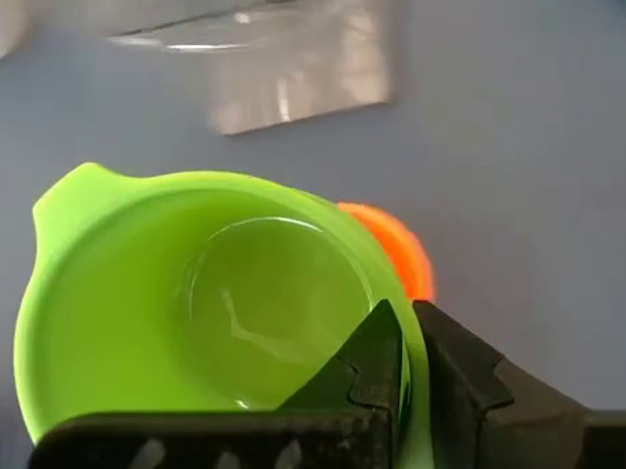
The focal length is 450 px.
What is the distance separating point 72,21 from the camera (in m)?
0.39

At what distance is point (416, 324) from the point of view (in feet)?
0.28

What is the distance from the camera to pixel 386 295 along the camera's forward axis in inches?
3.49

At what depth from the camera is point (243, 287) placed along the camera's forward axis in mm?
141

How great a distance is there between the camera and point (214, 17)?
0.36m

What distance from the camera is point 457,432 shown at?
2.54 inches

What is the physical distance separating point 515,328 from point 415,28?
0.22 meters

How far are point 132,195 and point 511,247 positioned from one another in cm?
20.0

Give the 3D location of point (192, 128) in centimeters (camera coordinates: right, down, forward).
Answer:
(-8.1, -7.3, 31.8)

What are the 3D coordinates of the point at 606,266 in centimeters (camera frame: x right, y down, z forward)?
(15.9, 1.7, 22.2)

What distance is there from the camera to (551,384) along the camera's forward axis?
0.21 meters

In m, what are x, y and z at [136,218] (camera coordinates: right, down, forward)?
(-0.042, -0.004, 0.113)

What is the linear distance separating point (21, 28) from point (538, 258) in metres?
0.45

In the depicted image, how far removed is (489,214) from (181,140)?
0.21 meters

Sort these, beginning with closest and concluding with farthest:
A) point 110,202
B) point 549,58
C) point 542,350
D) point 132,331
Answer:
1. point 110,202
2. point 132,331
3. point 542,350
4. point 549,58

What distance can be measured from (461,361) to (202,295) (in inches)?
3.63

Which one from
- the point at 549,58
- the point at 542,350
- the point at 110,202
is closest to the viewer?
the point at 110,202

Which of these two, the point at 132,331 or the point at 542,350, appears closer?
the point at 132,331

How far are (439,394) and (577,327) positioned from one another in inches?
7.30

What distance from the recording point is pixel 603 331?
21.3cm

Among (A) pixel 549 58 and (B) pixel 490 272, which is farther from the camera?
(A) pixel 549 58

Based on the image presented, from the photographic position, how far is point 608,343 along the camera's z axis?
8.27 inches

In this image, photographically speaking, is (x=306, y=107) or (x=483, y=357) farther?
(x=306, y=107)
